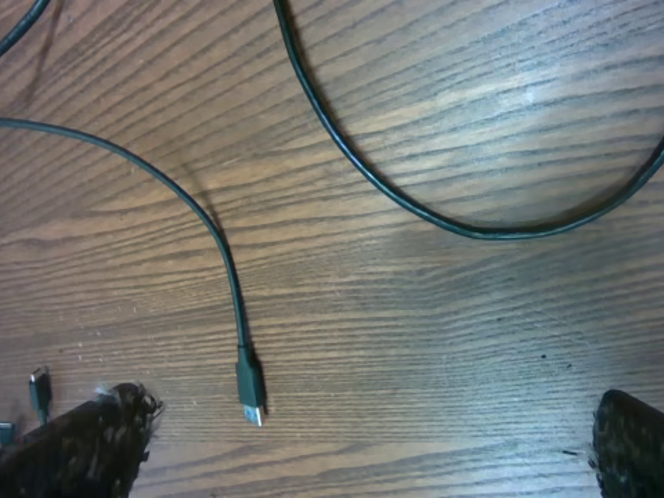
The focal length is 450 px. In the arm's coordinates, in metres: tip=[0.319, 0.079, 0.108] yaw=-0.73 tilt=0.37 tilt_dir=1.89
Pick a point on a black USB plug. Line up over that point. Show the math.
Black USB plug: pixel (249, 372)
Spot straight below the gripper: (462, 264)
Offset right in the image ~ -0.115 m
Offset up in the image ~ -0.075 m
Image right, in the arm's axes = (cos(yaw), sin(yaw)) = (cos(-0.73), sin(-0.73)) = (0.745, -0.667)
Image up, in the arm's axes = (-sin(yaw), cos(yaw)) = (0.667, 0.745)
Move = offset right * image right + offset up * image up = -0.115 * (0.745, -0.667) + (-0.075) * (0.667, 0.745) = (-0.136, 0.021) m
New position = tip + move = (0.319, 0.079) + (-0.136, 0.021) = (0.183, 0.100) m
Length of the move = sqrt((-0.136)**2 + 0.021**2) = 0.138 m
Lined up already (within 0.02 m)? 0.138 >= 0.02, so no
